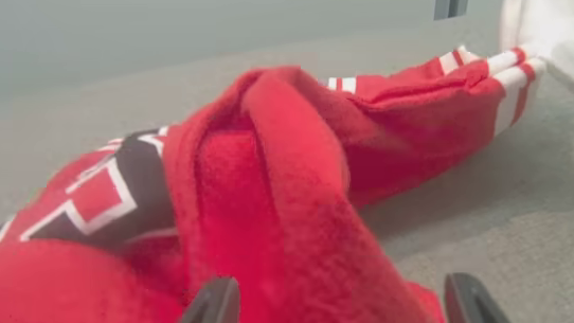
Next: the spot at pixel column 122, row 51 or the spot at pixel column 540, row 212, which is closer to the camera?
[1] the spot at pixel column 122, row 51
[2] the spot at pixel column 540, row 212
2
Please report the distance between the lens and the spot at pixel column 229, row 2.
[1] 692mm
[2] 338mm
1
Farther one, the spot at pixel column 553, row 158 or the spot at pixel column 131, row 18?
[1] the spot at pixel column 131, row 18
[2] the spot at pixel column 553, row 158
1
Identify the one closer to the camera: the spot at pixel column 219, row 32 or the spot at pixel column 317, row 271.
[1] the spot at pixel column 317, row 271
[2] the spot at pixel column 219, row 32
1
